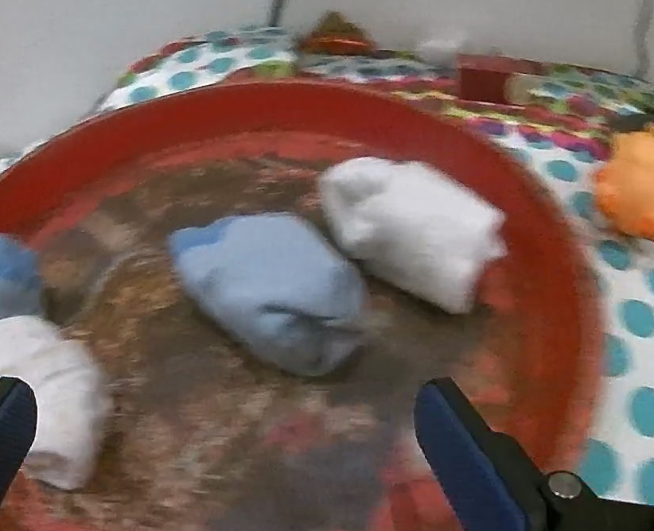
Out of the point at (121, 27) and the point at (192, 283), the one further from the camera is the point at (121, 27).
Comparing the point at (390, 399) and the point at (504, 157), the smaller distance from the camera belongs to the point at (390, 399).
Checking the point at (373, 366) against the point at (607, 244), the farther from the camera turns out to be the point at (607, 244).
The point at (405, 17) has a depth from the camera of 0.426 m.
